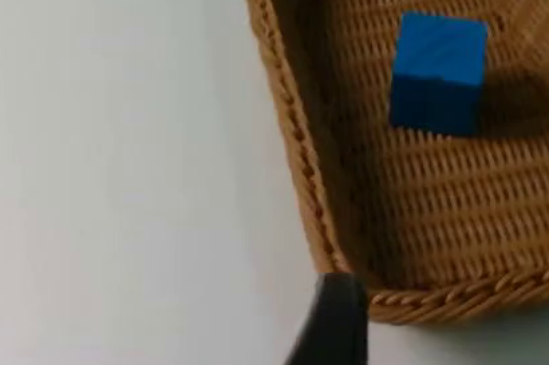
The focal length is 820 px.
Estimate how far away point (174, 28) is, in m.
0.572
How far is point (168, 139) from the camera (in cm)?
51.2
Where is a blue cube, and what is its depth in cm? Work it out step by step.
Position in the image: (439, 63)
Edges: (429, 130), (446, 18)
Size in the image = √((446 - 429)² + (130 - 18)²) = 113 px
Actual size ≈ 6.8 cm
Depth = focal length × actual size / size in the image = 820 × 6.8 / 113 = 49.3 cm
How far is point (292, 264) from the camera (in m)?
0.457
